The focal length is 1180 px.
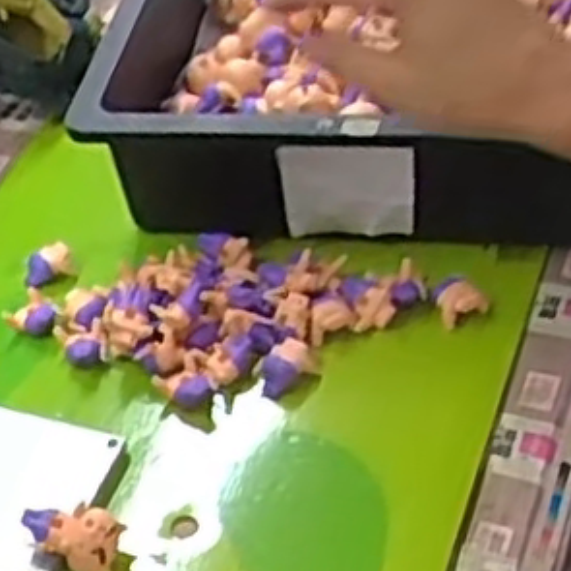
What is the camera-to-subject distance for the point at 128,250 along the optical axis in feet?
2.27

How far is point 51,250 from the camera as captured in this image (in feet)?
2.20

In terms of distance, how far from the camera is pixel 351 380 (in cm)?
61.4

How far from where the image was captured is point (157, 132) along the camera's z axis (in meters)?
0.62

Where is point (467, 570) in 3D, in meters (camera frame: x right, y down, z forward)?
(0.078, 0.124, 0.525)

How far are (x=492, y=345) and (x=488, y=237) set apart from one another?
0.07 meters

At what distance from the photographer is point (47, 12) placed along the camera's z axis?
29.81 inches

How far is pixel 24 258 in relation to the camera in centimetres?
69.5

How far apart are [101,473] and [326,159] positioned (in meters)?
0.20

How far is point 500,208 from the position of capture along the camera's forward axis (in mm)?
639

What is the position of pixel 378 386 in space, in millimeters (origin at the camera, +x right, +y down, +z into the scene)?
(47, 52, 616)

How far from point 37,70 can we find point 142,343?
0.802ft

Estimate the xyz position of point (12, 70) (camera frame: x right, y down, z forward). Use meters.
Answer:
(-0.178, -0.140, 0.761)

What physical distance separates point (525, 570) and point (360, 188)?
0.704ft

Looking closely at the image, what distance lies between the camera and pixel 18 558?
53.5 cm

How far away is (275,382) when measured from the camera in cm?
60.6
